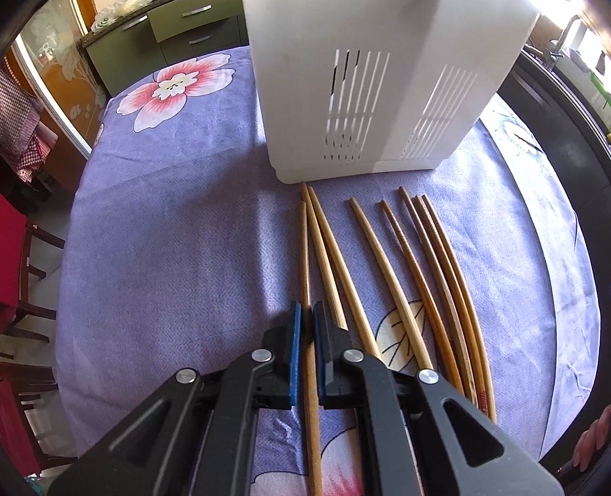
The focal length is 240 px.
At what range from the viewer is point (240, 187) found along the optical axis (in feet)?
0.51

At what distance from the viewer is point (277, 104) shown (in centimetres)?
9.2

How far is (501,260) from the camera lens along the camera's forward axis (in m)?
0.14

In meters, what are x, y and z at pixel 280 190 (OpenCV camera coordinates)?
(-0.017, -0.038, 0.155)

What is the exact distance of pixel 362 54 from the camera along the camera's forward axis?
0.226ft

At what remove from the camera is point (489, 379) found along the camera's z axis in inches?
3.99

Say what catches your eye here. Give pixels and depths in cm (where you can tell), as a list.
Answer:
- dark counter (574, 124)
- purple flowered tablecloth (171, 237): 14.3 cm
- white slotted utensil holder (370, 81): 8.3 cm

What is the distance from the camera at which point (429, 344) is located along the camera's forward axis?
0.398 ft

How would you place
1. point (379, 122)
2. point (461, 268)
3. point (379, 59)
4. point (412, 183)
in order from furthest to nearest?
point (412, 183)
point (461, 268)
point (379, 122)
point (379, 59)

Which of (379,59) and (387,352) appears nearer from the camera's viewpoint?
(379,59)

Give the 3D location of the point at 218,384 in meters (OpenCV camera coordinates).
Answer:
(-0.030, 0.046, 0.069)

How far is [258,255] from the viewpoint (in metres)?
0.14

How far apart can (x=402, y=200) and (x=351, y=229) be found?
45 mm

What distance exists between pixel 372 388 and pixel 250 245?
10.5 cm

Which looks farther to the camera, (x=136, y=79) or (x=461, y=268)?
(x=136, y=79)

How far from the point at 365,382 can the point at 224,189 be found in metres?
0.14

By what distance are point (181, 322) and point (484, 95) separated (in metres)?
0.22

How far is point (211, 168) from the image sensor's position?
162 millimetres
